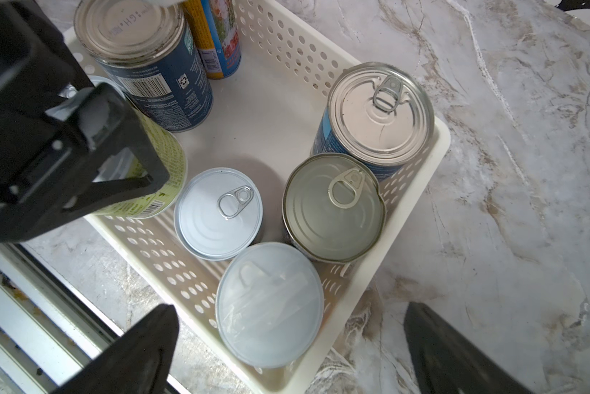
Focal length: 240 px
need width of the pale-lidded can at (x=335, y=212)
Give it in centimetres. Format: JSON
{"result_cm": 7.4}

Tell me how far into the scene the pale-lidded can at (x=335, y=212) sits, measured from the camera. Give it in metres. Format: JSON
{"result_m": 0.171}

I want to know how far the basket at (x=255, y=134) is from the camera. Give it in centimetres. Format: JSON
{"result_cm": 29.7}

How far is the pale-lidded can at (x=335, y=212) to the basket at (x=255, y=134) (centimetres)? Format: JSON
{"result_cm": 16.3}

